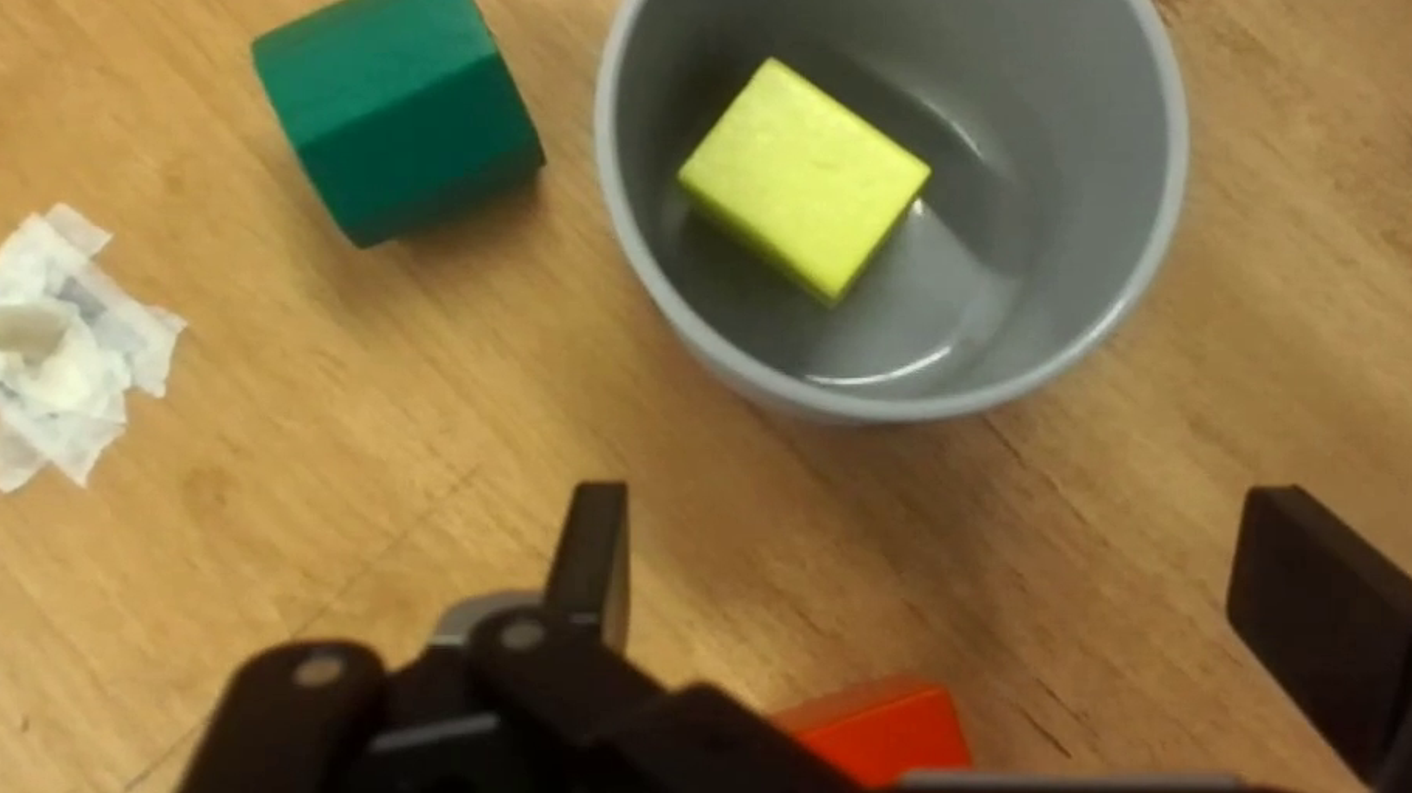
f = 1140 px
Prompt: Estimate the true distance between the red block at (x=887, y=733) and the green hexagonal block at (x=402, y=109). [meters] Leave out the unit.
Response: 0.126

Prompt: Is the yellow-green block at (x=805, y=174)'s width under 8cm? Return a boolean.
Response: True

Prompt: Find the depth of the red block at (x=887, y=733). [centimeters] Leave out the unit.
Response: 17.7

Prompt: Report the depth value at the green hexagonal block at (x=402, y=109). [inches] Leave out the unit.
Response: 7.2

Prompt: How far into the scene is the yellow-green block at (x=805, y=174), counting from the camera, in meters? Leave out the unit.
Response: 0.188

